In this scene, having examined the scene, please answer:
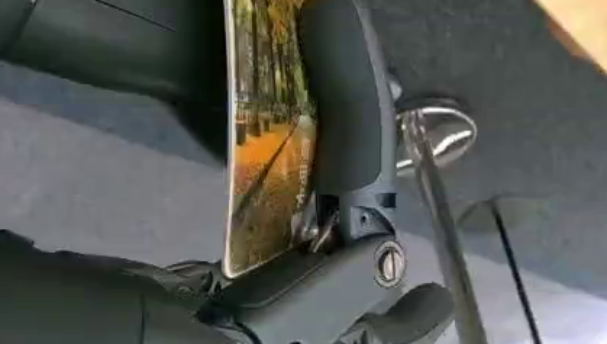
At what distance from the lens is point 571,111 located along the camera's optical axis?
176.7 centimetres

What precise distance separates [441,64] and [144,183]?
84.8cm

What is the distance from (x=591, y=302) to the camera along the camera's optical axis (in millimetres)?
3364

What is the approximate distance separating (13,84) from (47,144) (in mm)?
216

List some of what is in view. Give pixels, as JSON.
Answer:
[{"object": "card", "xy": [268, 47]}]

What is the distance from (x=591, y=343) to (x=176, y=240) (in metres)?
3.247

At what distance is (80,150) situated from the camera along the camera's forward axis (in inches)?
61.07

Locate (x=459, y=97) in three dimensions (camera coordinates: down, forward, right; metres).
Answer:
(-0.197, 1.646, 0.417)

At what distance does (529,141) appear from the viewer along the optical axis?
1.879 metres

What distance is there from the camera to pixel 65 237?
1895 mm

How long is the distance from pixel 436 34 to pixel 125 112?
74.1 centimetres

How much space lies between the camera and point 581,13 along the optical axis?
0.311 m

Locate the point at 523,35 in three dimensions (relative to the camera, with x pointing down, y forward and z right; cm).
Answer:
(-32.7, 147.0, 52.8)

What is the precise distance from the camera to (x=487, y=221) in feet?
7.571

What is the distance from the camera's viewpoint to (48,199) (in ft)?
5.607
